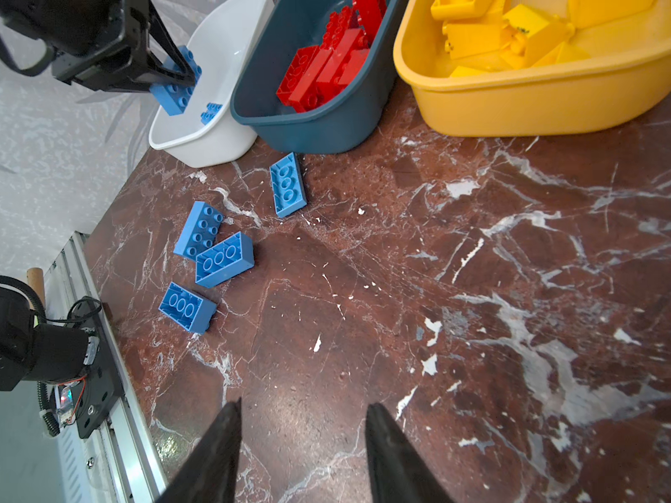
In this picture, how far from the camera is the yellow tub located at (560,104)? 182 millimetres
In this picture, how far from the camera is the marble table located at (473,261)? 206 millimetres
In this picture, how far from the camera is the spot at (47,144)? 451 millimetres
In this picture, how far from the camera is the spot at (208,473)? 60 millimetres
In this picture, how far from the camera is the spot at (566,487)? 153 millimetres
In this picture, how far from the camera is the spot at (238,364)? 253 millimetres
